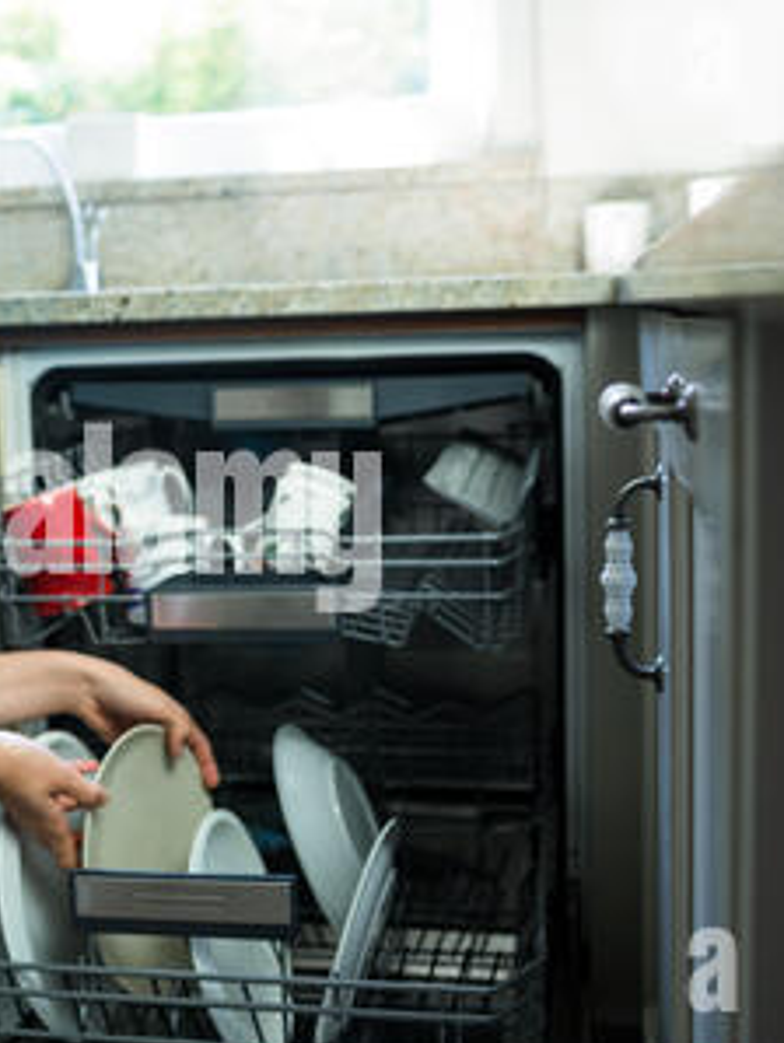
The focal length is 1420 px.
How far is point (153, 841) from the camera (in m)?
1.16
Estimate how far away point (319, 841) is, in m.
1.30
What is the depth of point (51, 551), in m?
1.37
